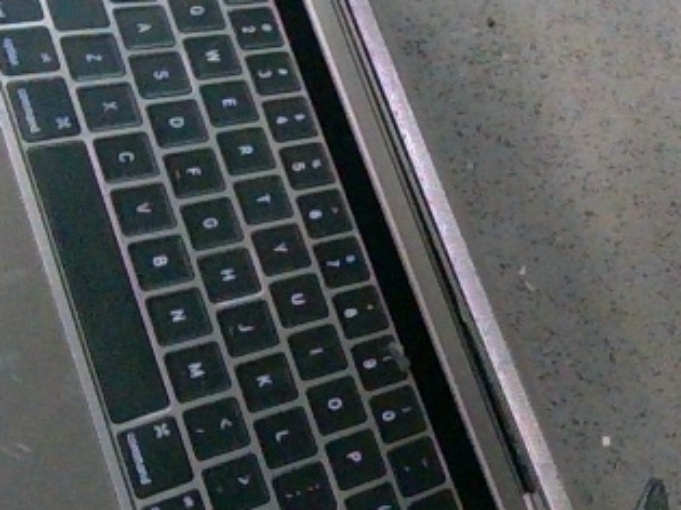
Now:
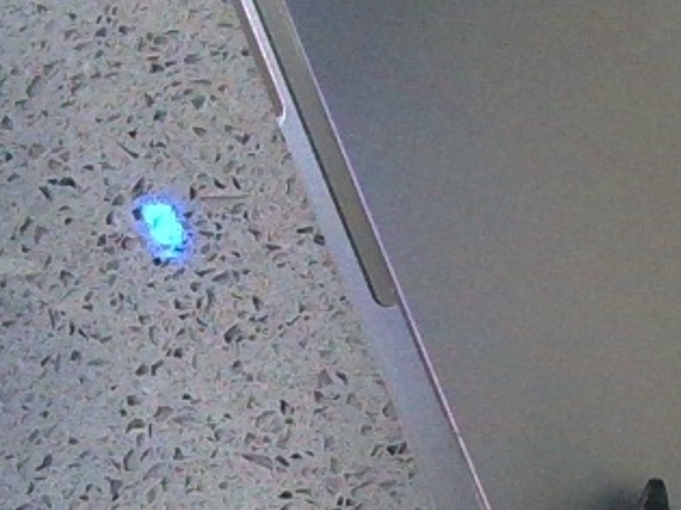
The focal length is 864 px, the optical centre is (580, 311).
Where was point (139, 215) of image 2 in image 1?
out of view
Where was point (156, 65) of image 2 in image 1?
out of view
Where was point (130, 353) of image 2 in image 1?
out of view
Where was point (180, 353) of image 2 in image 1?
out of view
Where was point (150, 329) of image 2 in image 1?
out of view
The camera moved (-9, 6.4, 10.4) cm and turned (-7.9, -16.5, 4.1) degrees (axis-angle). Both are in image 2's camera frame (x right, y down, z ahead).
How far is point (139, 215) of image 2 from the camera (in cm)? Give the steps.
In image 1: out of view, so can't triangulate
Depth by eye ≈ 15.9 cm
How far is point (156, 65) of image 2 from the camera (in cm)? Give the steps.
In image 1: out of view, so can't triangulate
Depth by eye ≈ 16.4 cm
